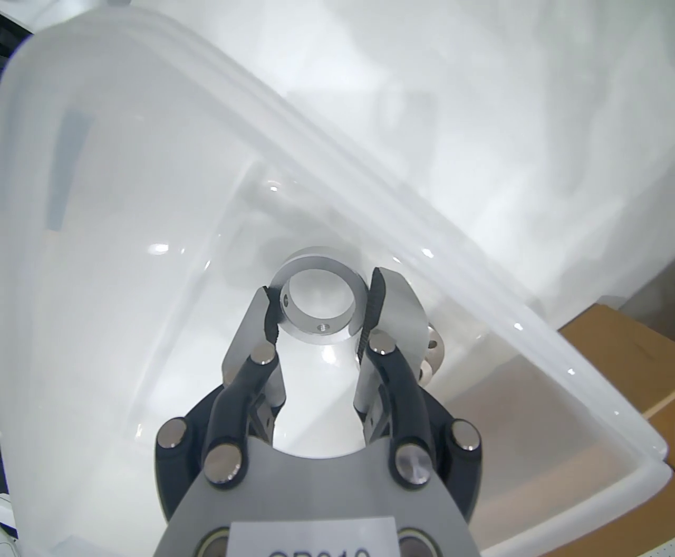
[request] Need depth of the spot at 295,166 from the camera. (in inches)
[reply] Around 5.0 inches.
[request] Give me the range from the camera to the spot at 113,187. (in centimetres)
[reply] The depth is 13.1 centimetres.
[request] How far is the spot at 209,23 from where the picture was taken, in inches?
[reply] Looks like 4.0 inches.
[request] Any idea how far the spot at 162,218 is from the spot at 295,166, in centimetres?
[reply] About 8.1 centimetres apart.
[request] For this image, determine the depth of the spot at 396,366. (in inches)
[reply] The camera is 3.1 inches from the spot at 396,366.
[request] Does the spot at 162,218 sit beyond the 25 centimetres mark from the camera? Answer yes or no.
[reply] no
